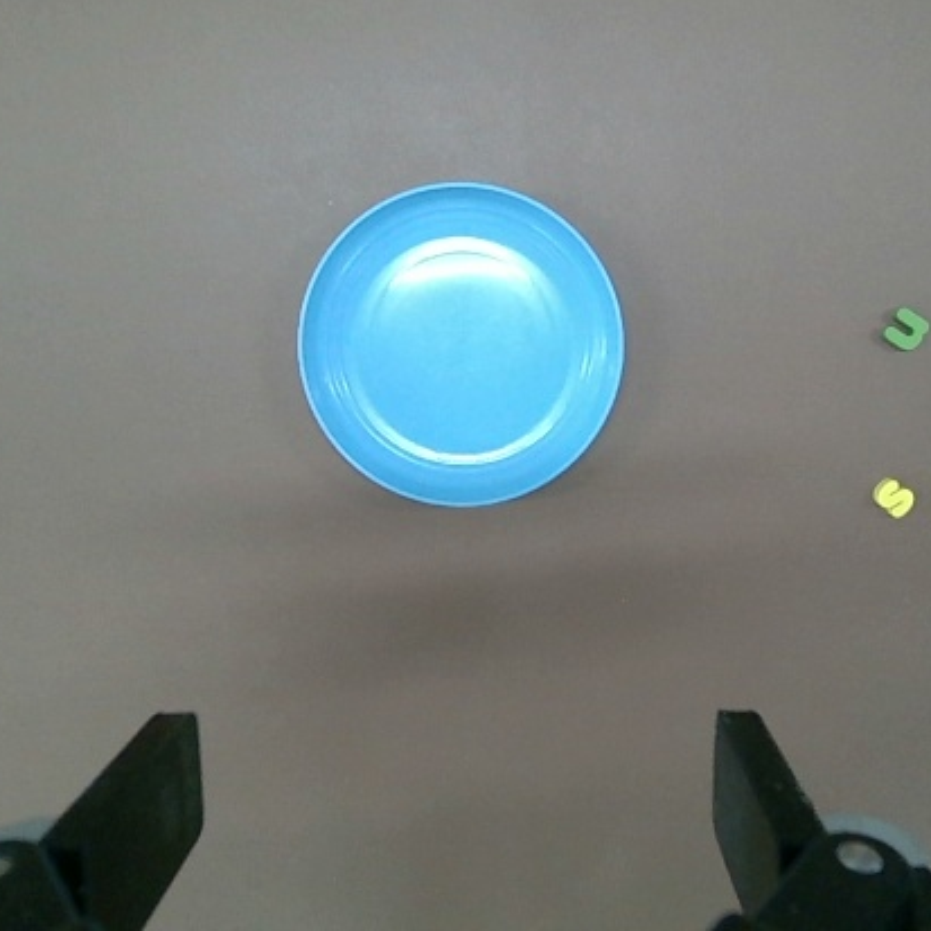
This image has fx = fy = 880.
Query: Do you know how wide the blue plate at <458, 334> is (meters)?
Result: 0.198 meters
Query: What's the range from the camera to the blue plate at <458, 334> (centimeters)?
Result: 54.8 centimeters
